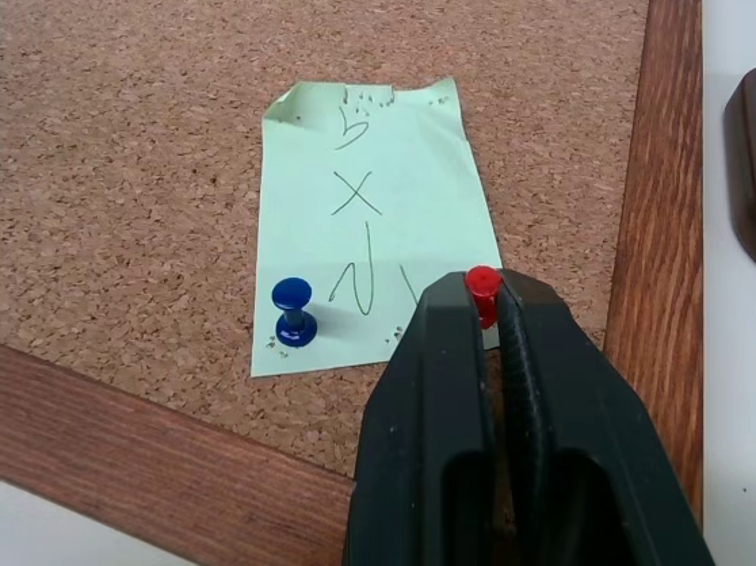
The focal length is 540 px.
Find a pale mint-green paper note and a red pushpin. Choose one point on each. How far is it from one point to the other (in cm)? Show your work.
Pale mint-green paper note: pixel (339, 140), depth ≈ 13.5 cm
Red pushpin: pixel (483, 280), depth ≈ 9.8 cm
Offset across the image ≈ 4.6 cm
Depth offset = 13.5 − 9.8 = 3.7 cm
Distance = √(offset across the image² + depth offset²) = √(4.6² + 3.7²) = 5.9 cm
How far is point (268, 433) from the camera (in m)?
0.090
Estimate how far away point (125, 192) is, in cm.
12.3
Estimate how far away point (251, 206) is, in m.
0.122
